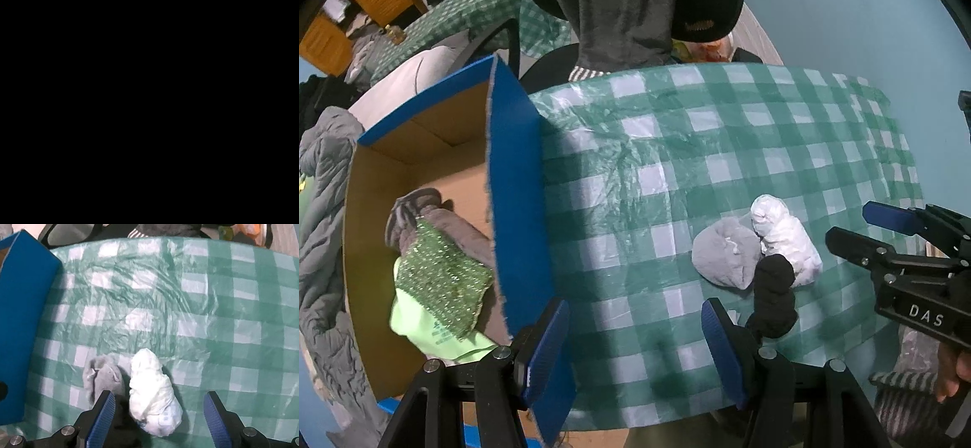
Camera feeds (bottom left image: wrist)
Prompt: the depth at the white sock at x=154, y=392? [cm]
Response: Around 17.7 centimetres.

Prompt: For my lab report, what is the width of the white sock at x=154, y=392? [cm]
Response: Around 4.7 centimetres.

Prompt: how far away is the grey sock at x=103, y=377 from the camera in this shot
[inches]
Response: Around 7.3 inches.

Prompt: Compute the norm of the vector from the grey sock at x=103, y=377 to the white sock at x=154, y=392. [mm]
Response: Around 56 millimetres.

